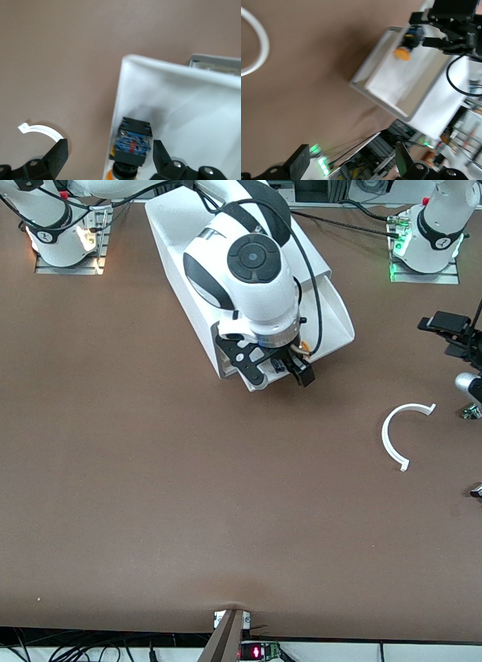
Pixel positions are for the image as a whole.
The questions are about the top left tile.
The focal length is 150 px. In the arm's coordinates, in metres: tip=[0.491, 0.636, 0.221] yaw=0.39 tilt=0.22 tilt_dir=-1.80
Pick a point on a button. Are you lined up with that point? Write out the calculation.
Button: pixel (131, 144)
Where the gripper would land: (115, 129)
Offset right in the picture ≈ 0.022 m
Offset up in the picture ≈ 0.001 m
Picture right, in the arm's axes = (cos(yaw), sin(yaw)) = (cos(0.39), sin(0.39)) = (0.925, 0.380)
Picture up, in the arm's axes = (-sin(yaw), cos(yaw)) = (-0.380, 0.925)
Move = offset right × picture right + offset up × picture up = 0.022 × (0.925, 0.380) + 0.001 × (-0.380, 0.925) = (0.020, 0.009) m
New position = tip + move = (0.491, 0.636) + (0.020, 0.009) = (0.511, 0.645) m
Distance to move = √(0.020² + 0.009²) = 0.022 m
Lined up (within 0.02 m)? 0.022 ≥ 0.02, so no
